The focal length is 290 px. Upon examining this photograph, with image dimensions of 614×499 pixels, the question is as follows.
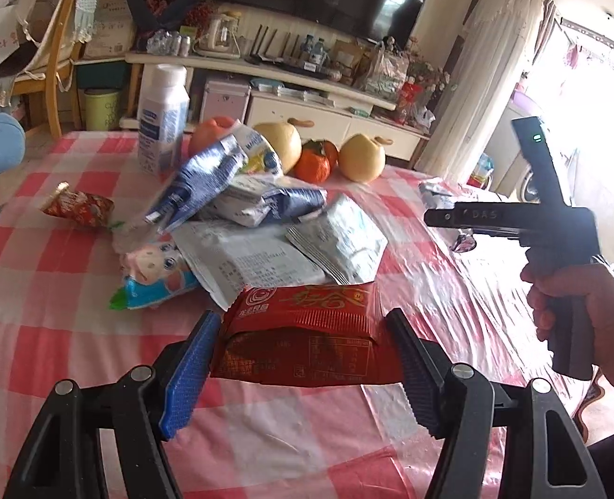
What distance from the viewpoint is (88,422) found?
5.4 cm

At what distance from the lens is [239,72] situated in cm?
123.6

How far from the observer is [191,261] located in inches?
7.48

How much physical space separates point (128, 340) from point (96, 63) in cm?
147.1

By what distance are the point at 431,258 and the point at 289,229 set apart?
0.826 feet

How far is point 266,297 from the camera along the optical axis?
12.7 cm

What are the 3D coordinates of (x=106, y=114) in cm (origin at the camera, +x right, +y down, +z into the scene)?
(-100.5, -66.9, 108.4)

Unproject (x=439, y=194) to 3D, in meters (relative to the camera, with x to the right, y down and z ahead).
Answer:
(0.283, -0.116, 0.568)

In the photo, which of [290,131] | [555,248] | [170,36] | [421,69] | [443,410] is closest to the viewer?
[443,410]

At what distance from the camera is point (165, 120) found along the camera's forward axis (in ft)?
0.93

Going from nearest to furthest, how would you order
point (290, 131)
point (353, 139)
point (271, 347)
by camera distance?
point (271, 347)
point (290, 131)
point (353, 139)

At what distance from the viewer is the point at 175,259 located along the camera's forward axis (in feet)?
0.62

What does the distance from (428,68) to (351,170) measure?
1670 millimetres

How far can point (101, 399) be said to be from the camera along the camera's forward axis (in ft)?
0.20

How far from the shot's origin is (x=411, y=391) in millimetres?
84

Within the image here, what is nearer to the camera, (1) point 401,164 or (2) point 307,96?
(2) point 307,96

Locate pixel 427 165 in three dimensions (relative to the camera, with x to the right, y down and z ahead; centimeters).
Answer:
(82.7, -56.8, 180.9)

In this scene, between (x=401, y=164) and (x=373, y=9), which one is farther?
(x=401, y=164)

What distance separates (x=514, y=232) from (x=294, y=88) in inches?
58.11

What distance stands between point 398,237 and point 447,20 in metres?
2.00

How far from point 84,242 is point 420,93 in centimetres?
187.0

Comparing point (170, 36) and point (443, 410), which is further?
point (170, 36)

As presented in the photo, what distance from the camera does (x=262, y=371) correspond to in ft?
0.36
